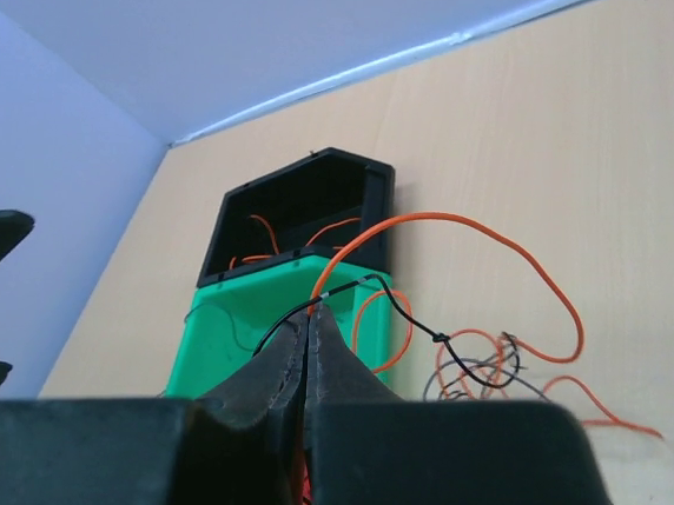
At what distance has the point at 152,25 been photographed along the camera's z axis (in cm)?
67.0

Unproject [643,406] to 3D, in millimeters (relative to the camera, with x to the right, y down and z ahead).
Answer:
(172, 87, 260)

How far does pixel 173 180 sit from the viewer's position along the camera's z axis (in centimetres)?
78.5

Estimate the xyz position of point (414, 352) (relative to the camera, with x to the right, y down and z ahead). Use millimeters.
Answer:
(59, 77, 360)

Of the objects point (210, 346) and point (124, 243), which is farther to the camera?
point (124, 243)

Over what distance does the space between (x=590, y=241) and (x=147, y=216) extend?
0.669 metres

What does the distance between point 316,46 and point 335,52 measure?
0.087 ft

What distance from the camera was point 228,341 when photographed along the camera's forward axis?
437mm

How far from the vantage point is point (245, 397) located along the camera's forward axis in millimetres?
76

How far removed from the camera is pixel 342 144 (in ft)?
1.818

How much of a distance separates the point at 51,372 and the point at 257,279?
1.676 ft

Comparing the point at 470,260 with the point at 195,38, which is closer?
the point at 470,260

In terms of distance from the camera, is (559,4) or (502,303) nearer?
(502,303)

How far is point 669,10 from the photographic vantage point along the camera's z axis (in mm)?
385

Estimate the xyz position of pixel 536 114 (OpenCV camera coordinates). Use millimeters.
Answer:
(175, -120, 409)

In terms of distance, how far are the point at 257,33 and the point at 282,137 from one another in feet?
0.477

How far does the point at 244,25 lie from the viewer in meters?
0.630

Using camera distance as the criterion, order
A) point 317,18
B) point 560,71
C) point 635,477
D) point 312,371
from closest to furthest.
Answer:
point 312,371, point 635,477, point 560,71, point 317,18

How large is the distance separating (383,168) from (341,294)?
0.408 feet

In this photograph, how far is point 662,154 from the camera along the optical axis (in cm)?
32.7

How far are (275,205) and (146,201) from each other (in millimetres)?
411

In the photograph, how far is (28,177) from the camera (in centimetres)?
73.5

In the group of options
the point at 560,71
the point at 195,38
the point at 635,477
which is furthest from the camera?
the point at 195,38
